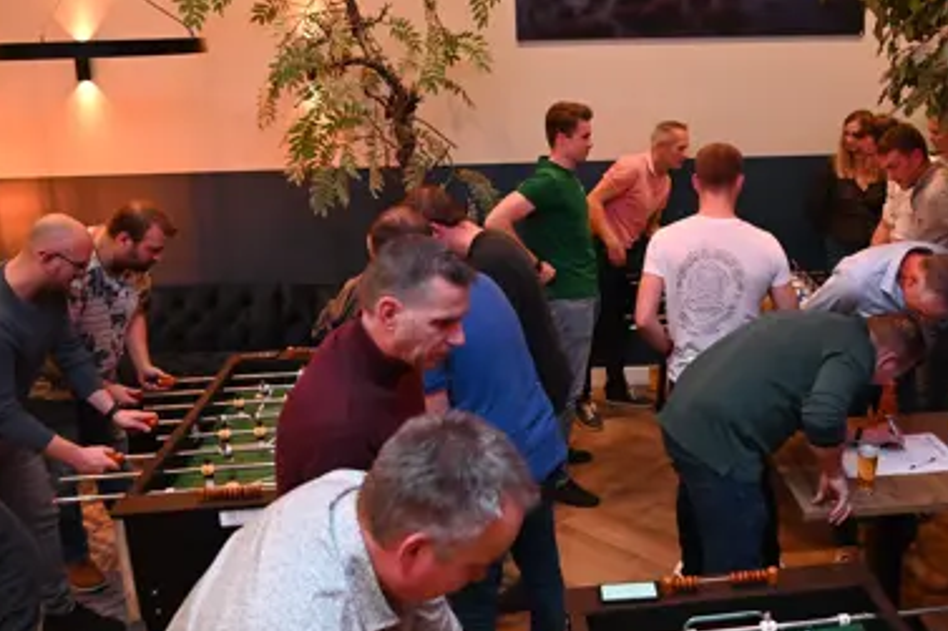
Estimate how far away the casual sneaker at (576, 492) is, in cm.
478.5
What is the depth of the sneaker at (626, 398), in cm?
598.1
